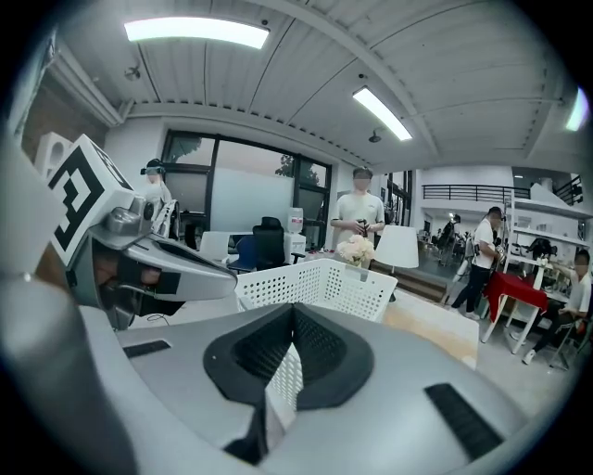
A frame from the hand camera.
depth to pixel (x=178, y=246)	4.8in
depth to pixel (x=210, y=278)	4.3in
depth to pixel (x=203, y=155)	78.8in
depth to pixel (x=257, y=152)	97.5in
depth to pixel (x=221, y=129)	74.5in
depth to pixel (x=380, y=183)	153.8in
